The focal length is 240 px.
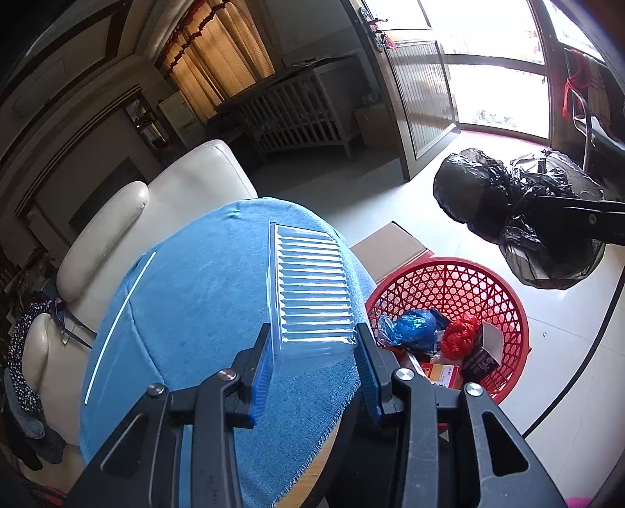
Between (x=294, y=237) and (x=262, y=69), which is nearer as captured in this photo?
(x=294, y=237)

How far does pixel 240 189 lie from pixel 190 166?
0.245 metres

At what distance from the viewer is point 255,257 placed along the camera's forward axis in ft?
1.439

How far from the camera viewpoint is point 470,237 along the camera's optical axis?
0.981 meters

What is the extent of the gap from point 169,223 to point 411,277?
822 mm

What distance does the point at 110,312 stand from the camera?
23.83 inches

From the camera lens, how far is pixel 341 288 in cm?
12.8

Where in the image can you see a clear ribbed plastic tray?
(312, 289)

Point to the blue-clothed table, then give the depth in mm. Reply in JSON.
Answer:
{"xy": [195, 305], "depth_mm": 423}

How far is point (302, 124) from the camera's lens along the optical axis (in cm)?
183.6

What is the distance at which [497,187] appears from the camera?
0.305ft

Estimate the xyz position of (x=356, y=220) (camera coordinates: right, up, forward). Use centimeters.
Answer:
(26.6, 28.2, 139.8)

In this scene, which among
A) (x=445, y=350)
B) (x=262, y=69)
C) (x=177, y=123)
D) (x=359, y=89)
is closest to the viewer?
(x=445, y=350)

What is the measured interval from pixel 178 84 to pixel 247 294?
4.916 meters

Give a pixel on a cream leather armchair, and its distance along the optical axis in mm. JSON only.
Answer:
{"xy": [156, 211], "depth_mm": 725}

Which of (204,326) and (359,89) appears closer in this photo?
(204,326)

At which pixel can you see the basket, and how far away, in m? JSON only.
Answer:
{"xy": [461, 281], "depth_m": 0.335}

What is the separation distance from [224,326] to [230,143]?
8.591 feet

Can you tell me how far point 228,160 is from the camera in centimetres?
87.5

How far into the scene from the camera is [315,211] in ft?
5.343

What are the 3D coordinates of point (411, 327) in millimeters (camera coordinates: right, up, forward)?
(144, -86, 318)

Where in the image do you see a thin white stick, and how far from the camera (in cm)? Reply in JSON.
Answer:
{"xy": [115, 324], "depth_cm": 53.9}

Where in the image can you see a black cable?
[593,347]
